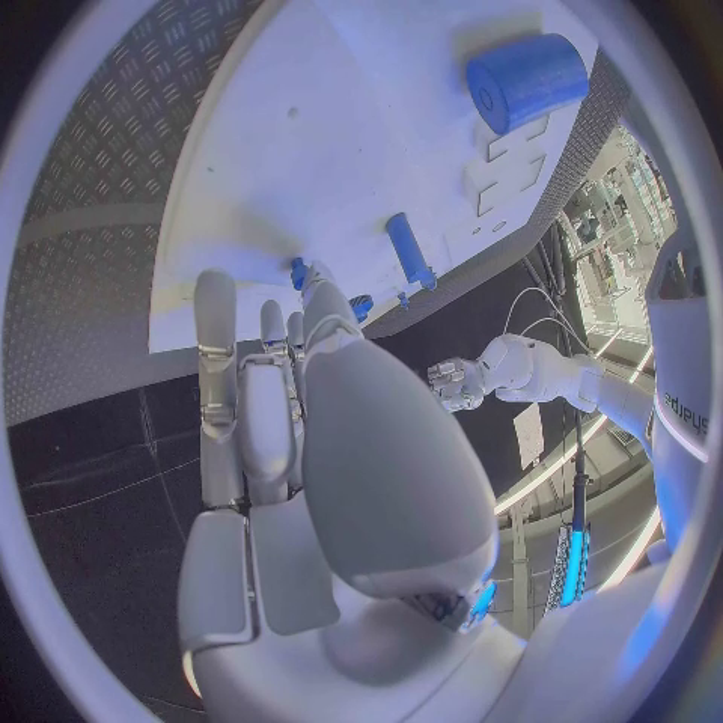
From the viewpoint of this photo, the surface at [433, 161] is 4 in away.
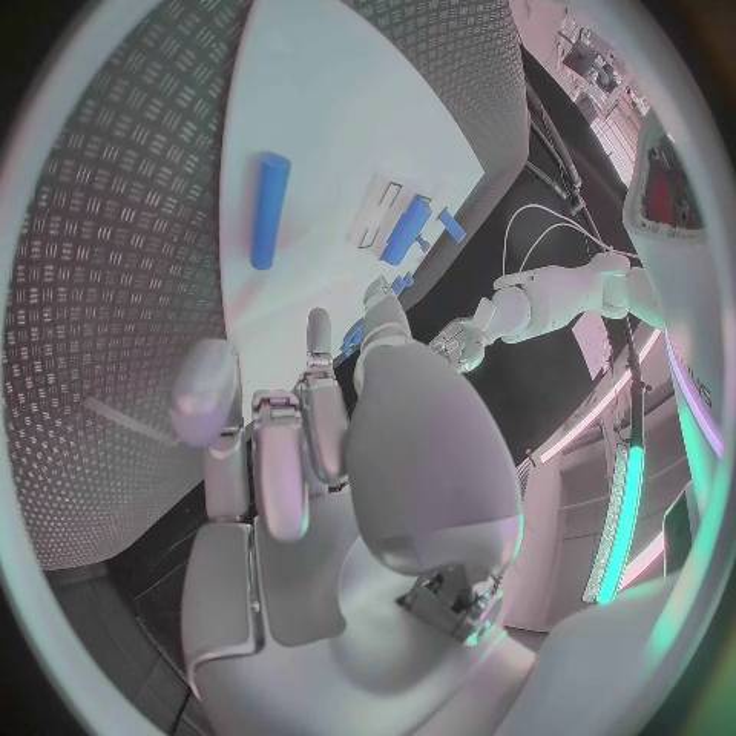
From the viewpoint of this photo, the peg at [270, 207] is 3 in away.
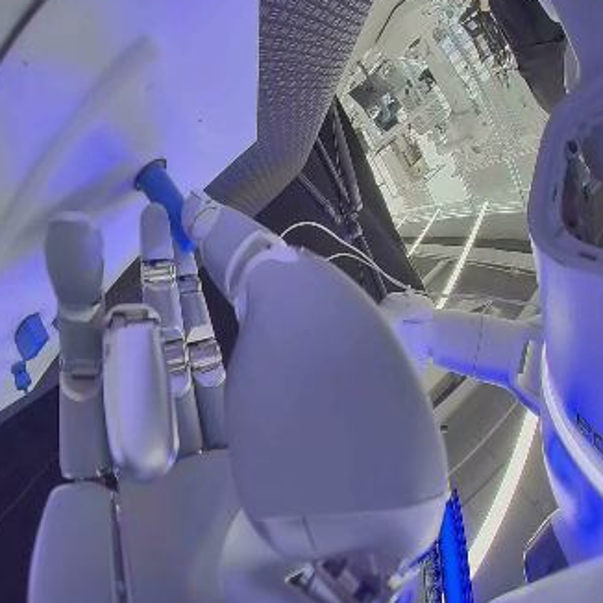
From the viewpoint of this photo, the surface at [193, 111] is 4 in away.
